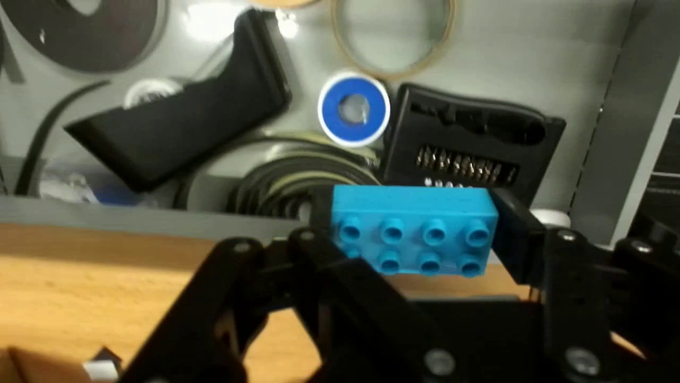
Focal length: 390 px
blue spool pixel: column 332, row 108
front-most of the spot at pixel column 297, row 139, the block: block
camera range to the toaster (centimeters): not in frame
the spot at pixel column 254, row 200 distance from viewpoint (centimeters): 36.9
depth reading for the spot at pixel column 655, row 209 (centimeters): 35.4
